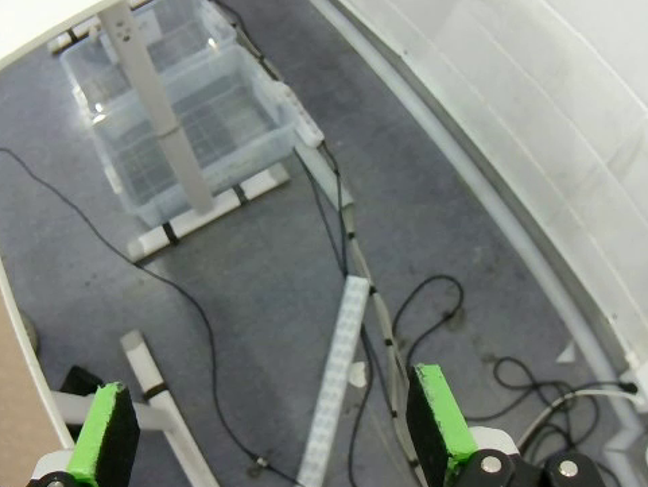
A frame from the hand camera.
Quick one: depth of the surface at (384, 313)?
125 cm

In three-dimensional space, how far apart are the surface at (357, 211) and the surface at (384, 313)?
30 cm

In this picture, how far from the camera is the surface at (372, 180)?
139 cm

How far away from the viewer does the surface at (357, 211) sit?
136 cm

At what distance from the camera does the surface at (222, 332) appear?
124 cm

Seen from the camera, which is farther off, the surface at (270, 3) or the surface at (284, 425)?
the surface at (270, 3)

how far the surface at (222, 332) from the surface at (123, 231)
43 cm

